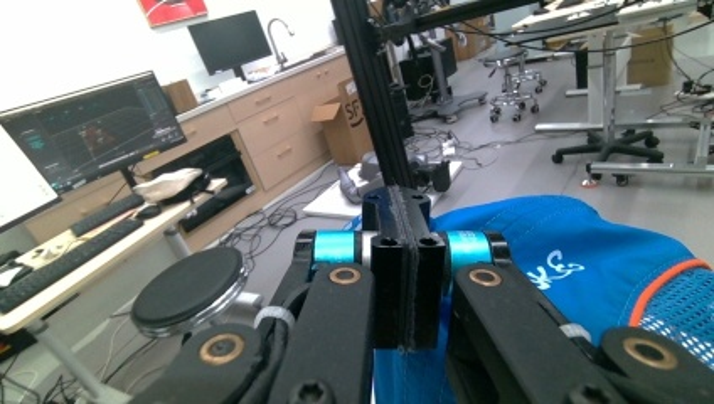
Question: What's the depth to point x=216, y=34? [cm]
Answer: 275.9 cm

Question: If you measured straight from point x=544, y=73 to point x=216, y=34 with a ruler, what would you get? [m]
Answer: 3.038 m

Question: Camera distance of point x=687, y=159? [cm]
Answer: 172.3 cm

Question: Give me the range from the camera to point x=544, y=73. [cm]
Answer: 359.1 cm

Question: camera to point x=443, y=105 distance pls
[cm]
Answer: 343.3 cm

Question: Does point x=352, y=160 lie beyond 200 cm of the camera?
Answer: Yep

